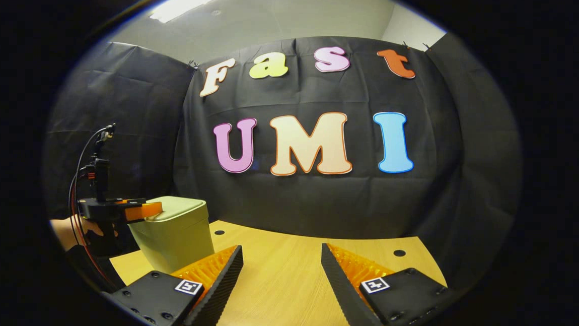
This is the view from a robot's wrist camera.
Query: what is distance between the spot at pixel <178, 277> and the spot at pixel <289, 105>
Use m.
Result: Around 0.799 metres, point to point.
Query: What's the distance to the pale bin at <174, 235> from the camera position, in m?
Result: I'd say 0.252 metres.
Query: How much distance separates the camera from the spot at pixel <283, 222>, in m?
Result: 0.739 metres, roughly.
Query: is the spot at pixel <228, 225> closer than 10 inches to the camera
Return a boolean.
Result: False
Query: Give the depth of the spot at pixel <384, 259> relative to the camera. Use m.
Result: 0.421 metres, roughly.
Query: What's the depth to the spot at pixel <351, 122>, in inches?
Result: Its depth is about 26.1 inches.
